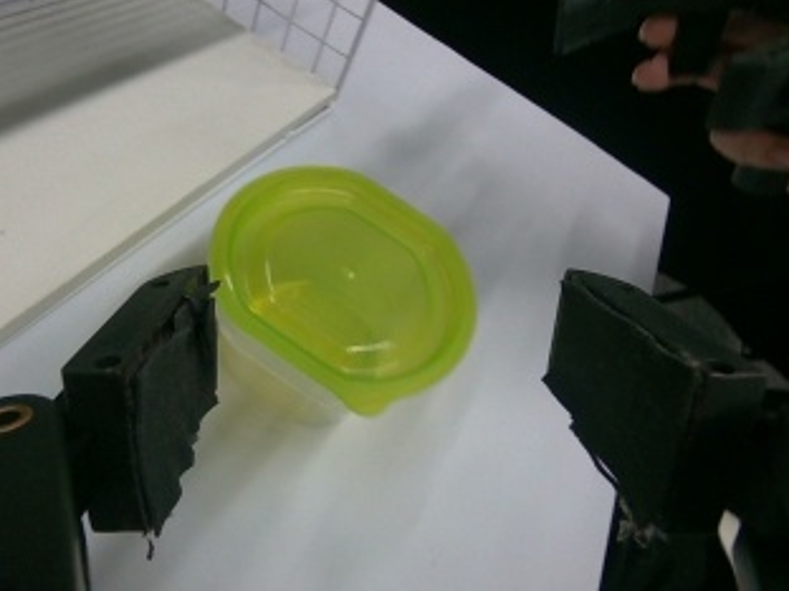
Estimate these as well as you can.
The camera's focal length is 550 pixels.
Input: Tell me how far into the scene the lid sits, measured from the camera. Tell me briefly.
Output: Somewhere near 213 millimetres.
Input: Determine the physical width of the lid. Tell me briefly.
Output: Probably around 100 millimetres.
